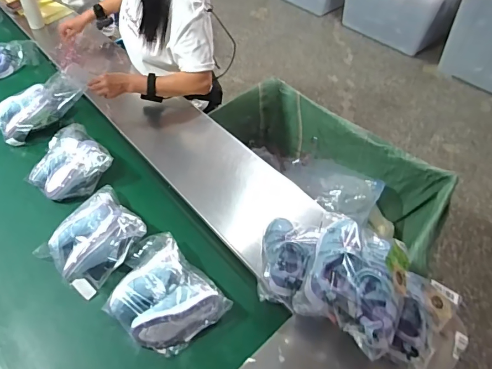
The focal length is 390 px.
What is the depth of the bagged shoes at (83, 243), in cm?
89.7
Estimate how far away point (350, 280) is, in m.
0.68
